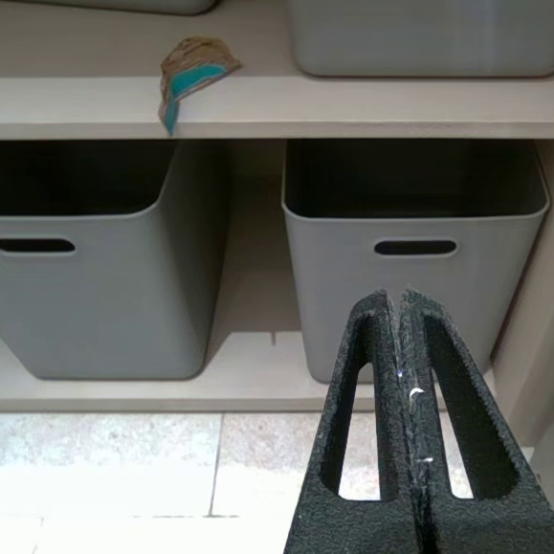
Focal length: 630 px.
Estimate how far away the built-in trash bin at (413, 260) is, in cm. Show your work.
Real size ≈ 23.5 cm
Opposite edges: (292, 260), (525, 260)
Apparent size = 525 − 292 = 233 px
Distance from the camera = focal length × real size ÷ apparent size = 630 × 23.5 ÷ 233 = 63.5 cm
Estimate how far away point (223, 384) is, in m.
0.825
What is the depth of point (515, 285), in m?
0.672
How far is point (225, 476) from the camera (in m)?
0.783
